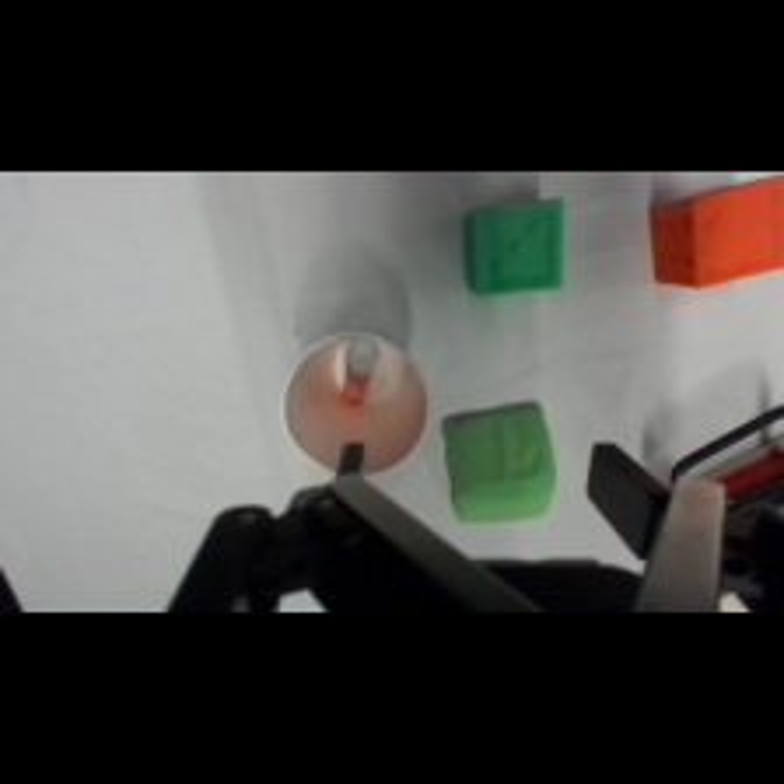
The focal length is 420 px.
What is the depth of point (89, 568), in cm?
41.9
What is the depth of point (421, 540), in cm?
8.5
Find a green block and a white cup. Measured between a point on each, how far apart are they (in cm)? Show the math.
Green block: at (509, 250), depth ≈ 27.3 cm
White cup: at (390, 421), depth ≈ 30.7 cm
Difference across the image ≈ 13.6 cm
Depth difference = 30.7 − 27.3 = 3.4 cm
Distance = √(difference across the image² + depth difference²) = √(13.6² + 3.4²) = 14.0 cm
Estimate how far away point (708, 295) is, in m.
0.32
